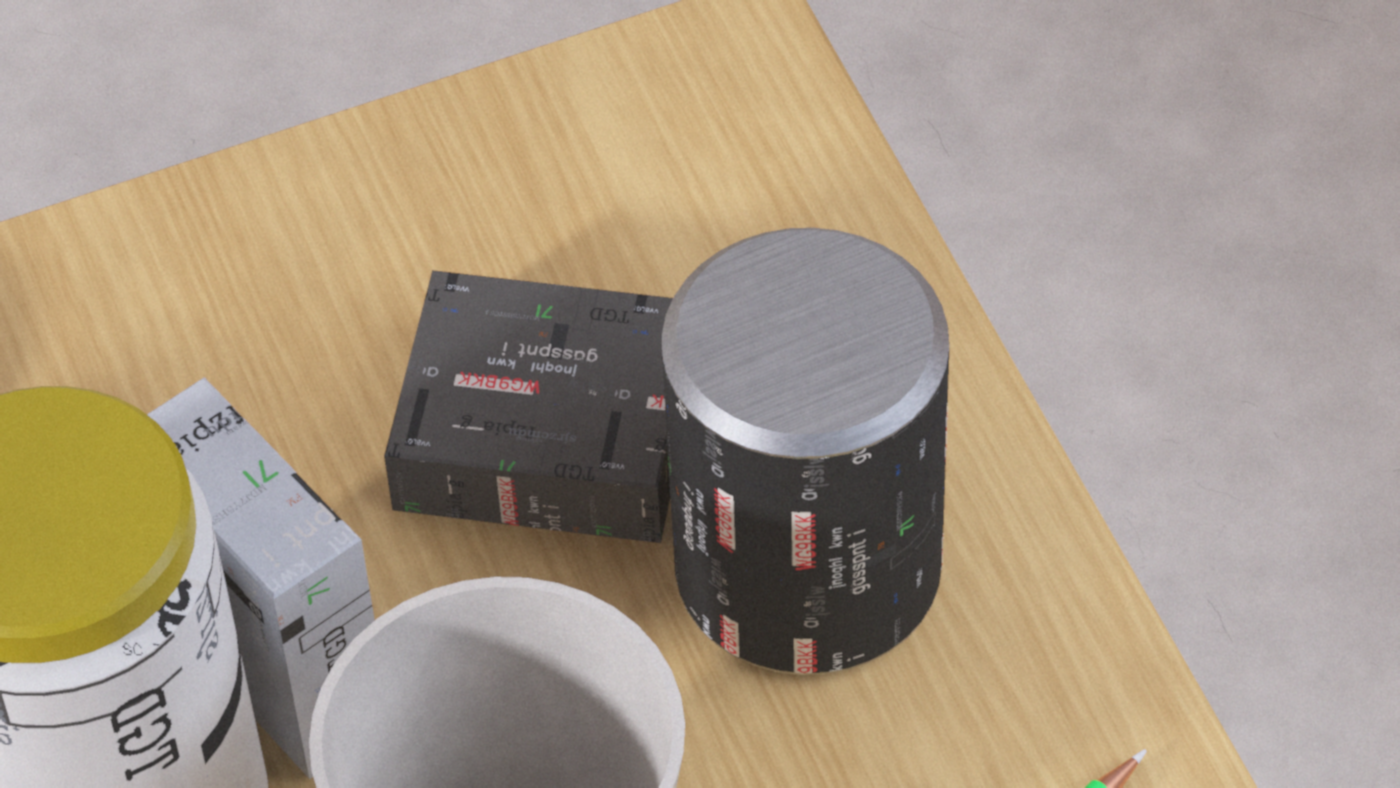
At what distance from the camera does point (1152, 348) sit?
2224 mm

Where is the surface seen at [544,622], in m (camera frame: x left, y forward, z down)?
(0.039, 1.042, 0.057)

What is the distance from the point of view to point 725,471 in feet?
3.498

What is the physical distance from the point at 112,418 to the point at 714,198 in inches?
10.90

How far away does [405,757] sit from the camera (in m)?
1.063

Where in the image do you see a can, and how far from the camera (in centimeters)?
[806, 448], 105.0 centimeters

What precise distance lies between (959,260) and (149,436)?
4.223 ft

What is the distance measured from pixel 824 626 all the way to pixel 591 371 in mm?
107

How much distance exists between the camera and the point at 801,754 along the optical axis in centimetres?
112.2

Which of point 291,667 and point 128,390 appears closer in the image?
point 291,667

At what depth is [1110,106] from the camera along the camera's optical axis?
232.5 centimetres

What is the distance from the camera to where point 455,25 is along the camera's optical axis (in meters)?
2.374

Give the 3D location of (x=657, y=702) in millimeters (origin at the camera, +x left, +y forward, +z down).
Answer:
(10, 1026, 76)

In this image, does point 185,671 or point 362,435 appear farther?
point 362,435

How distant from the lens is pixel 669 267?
48.11 inches

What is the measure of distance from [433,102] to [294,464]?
0.138 metres

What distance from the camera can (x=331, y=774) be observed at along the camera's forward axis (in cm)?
101.4

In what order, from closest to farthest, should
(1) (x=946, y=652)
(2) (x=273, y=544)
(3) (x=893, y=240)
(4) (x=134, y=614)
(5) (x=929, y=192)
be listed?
1. (4) (x=134, y=614)
2. (2) (x=273, y=544)
3. (1) (x=946, y=652)
4. (3) (x=893, y=240)
5. (5) (x=929, y=192)
